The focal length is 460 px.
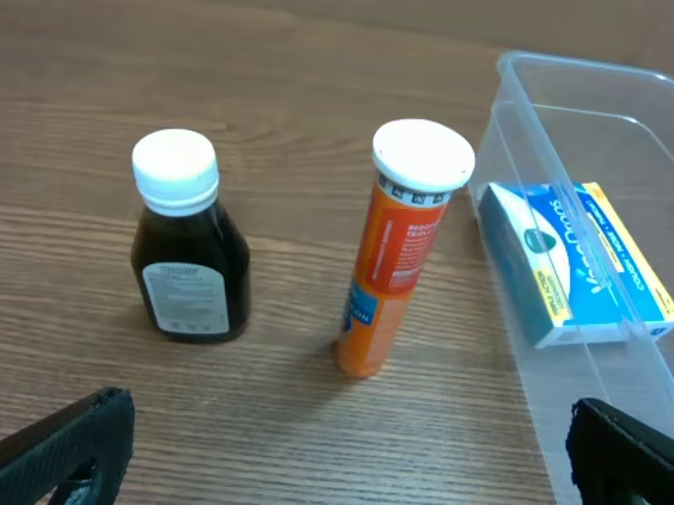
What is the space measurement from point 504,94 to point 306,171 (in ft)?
0.484

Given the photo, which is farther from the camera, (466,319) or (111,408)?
(466,319)

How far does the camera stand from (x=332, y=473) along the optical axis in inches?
8.06

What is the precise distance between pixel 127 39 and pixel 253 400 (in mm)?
393

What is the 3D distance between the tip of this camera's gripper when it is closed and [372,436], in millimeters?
135

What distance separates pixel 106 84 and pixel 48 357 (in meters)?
0.260

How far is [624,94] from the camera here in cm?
31.8

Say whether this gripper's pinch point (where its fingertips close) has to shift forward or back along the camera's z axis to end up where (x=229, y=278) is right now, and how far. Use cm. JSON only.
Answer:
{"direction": "forward", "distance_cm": 10.8}

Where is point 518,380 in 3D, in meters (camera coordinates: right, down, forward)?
(0.100, 0.071, 0.247)

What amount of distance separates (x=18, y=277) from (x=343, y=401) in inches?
7.49

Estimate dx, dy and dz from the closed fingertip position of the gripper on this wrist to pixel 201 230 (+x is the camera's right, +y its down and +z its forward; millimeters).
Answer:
(-56, -43, 89)

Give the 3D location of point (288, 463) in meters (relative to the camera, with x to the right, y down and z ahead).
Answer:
(-0.022, 0.095, 0.206)

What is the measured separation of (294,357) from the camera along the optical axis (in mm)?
241

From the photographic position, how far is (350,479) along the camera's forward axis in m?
0.204

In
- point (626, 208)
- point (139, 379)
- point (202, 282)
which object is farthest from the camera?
point (626, 208)

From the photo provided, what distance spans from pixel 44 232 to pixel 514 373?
287 millimetres

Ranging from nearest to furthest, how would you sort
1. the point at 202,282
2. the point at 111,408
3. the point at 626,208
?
1. the point at 111,408
2. the point at 202,282
3. the point at 626,208

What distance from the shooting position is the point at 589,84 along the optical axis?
31.5cm

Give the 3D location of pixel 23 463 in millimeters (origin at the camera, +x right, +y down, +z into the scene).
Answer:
(-45, 30, 66)

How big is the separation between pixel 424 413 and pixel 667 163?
25.7 cm

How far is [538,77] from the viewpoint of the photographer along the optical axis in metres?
0.313

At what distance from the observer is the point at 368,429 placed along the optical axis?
220 mm

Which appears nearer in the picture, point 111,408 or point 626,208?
point 111,408

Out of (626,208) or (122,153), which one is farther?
(626,208)

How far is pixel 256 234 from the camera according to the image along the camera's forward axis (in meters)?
0.296

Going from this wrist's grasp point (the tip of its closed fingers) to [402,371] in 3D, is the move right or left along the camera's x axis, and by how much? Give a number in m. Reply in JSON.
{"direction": "right", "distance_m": 0.033}

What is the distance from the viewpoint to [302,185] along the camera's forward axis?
0.333 metres
